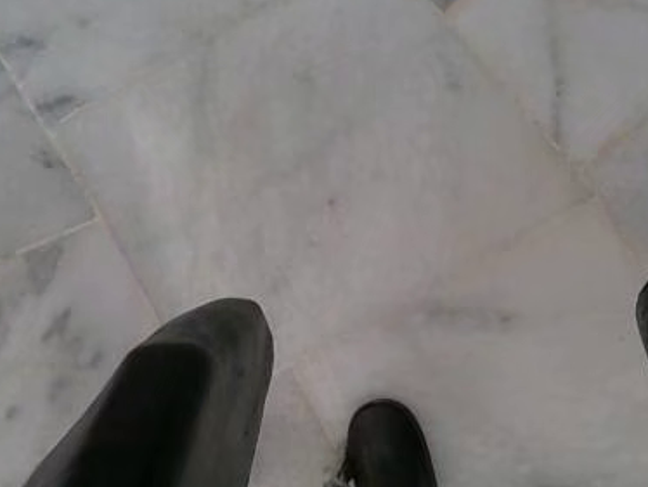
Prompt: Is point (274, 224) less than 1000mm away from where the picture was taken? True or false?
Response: true

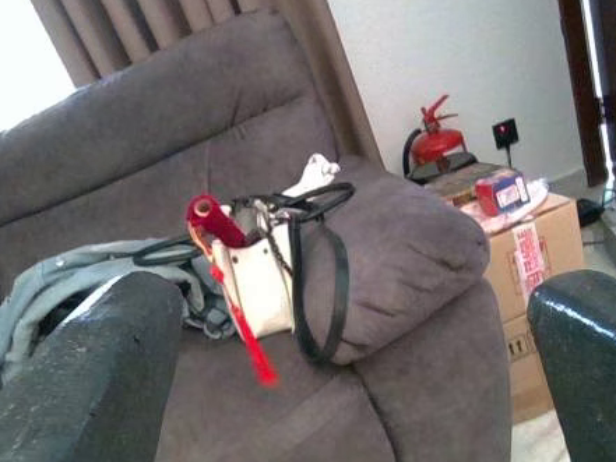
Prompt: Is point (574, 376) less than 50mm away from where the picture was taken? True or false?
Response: false

